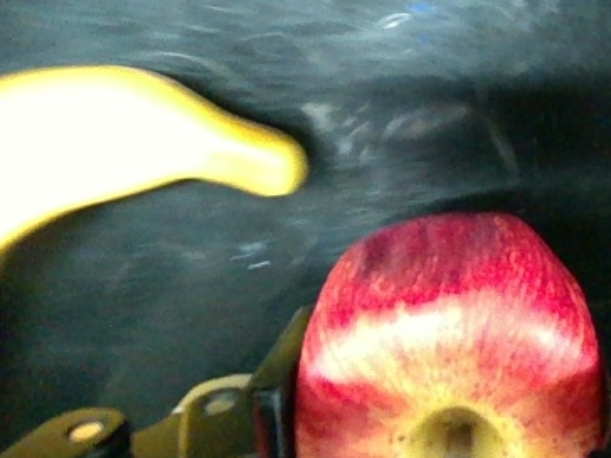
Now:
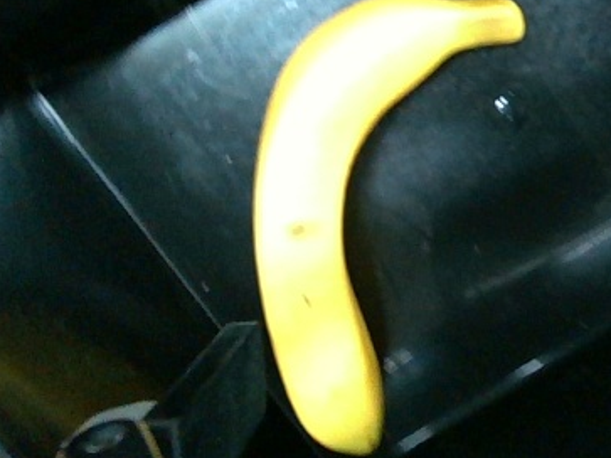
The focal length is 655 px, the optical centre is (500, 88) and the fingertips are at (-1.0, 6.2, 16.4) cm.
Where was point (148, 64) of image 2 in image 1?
out of view
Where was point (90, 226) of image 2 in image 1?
out of view
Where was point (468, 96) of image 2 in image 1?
[207, 227]
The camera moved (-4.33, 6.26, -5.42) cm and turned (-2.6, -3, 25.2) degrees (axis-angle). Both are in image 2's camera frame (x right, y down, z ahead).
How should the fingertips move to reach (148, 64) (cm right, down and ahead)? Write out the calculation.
In image 1: out of view, so can't triangulate
Depth by eye: about 24.9 cm
Right of the camera = (x - centre x) * depth / focal length = (148 - 500) * 24.9 / 655 = -13.4 cm
Down from the camera = (y - centre y) * depth / focal length = (64 - 88) * 24.9 / 655 = -0.9 cm
From the fingertips = (right, down, depth) - fingertips = (-13.4, -0.9, 24.9) - (-1.0, 6.2, 16.4) = (-12.4, -7.1, 8.5) cm
Is that point where the fingertips would close? no
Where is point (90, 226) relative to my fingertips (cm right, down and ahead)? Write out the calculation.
In image 1: out of view, so can't triangulate
Depth by eye: about 23.6 cm
Right of the camera: about -15.0 cm
Down from the camera: about 5.0 cm
From the fingertips = (right, down, depth) - fingertips = (-15.0, 5.0, 23.6) - (-1.0, 6.2, 16.4) = (-14.0, -1.2, 7.2) cm
Is that point where the fingertips would close? no
